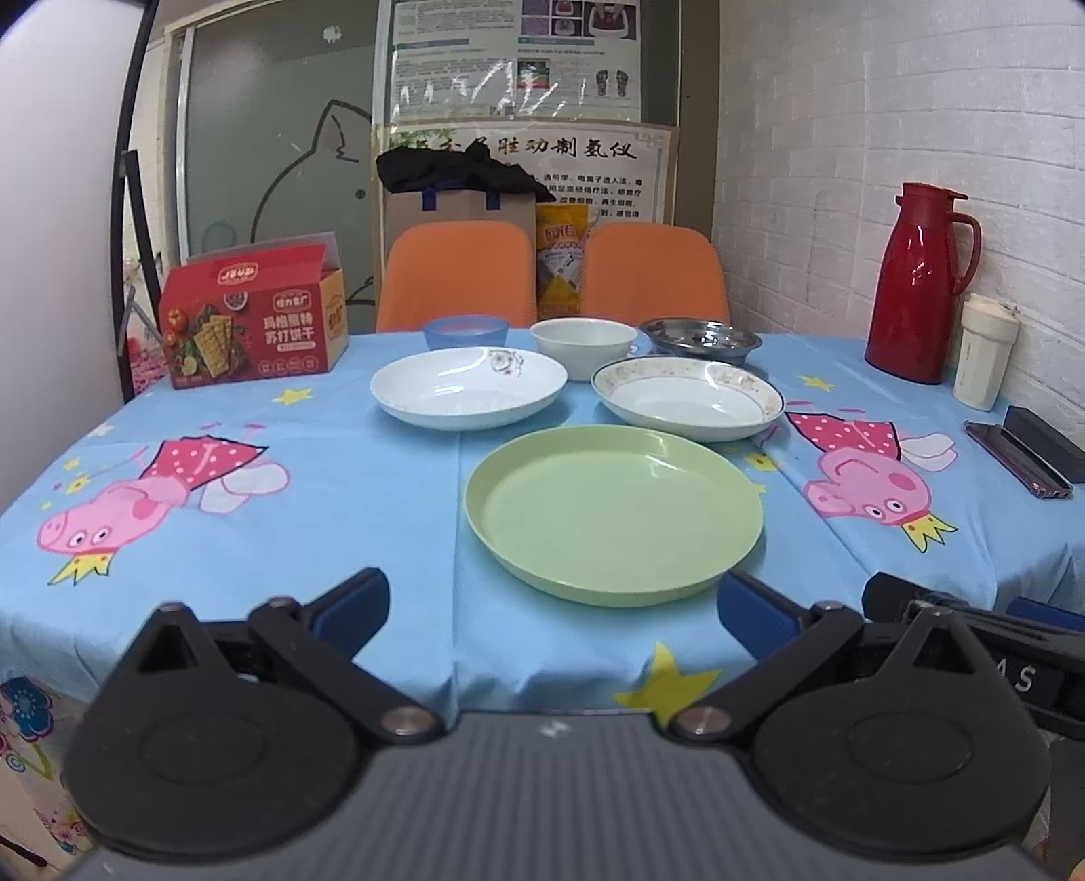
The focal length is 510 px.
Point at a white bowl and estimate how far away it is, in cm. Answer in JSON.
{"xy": [480, 387], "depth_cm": 49.4}
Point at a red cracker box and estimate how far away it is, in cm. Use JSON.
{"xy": [243, 313], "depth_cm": 48.5}
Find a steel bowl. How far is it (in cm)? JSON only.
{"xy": [706, 335], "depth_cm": 58.9}
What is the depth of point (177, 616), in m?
0.071
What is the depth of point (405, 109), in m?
1.241
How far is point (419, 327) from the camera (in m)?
1.075
